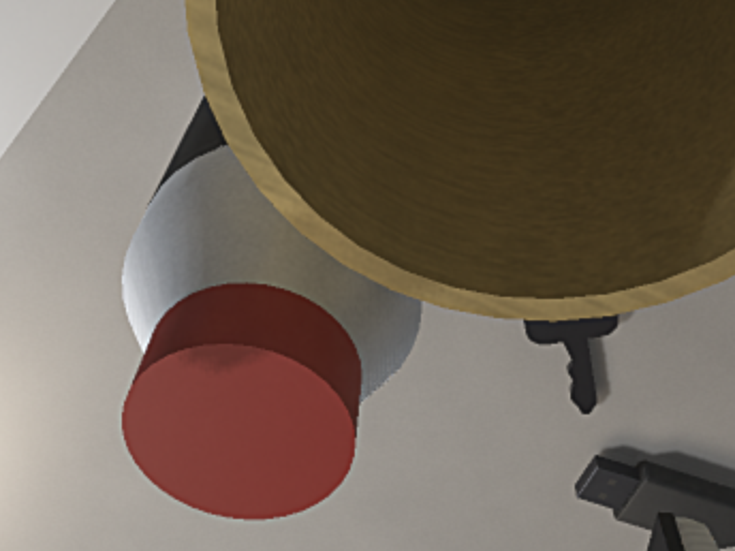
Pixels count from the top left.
Question: Work out how far the plug at (667, 494) is from the camera's viewpoint. Report lengths in centimetres.
Answer: 24.7

Question: Estimate how far from the lens the bottle at (246, 342) is. Report lengths in centimetres.
Answer: 11.7

Question: At what distance from the camera does pixel (712, 82) appear (centimetres)?
Answer: 12.2

Question: Along the viewing direction, how far away is pixel (221, 223) (centimetres)?
Answer: 13.3

Question: How far does the camera sit from pixel (101, 270) (centimetres)?
Answer: 22.8

Question: closer to camera: pixel (112, 441) or pixel (522, 317)?
Answer: pixel (522, 317)

Question: Estimate the distance from the camera to pixel (543, 3). Report lengths in centimetres.
Answer: 16.4

Question: From this vantage point, how far off is pixel (712, 124) (centimetres)?
Answer: 11.8

